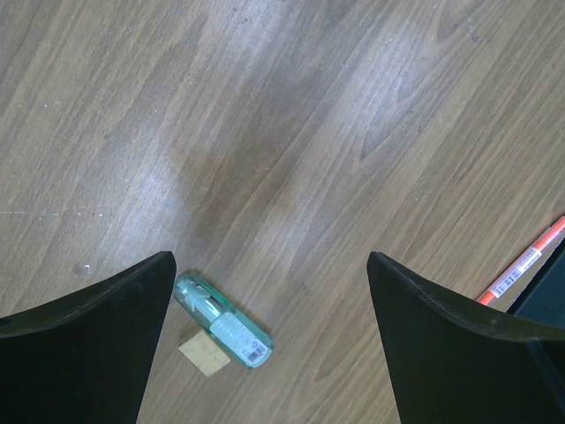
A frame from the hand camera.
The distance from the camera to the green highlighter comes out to 23.8 centimetres.
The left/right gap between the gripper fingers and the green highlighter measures 2.8 centimetres to the left.
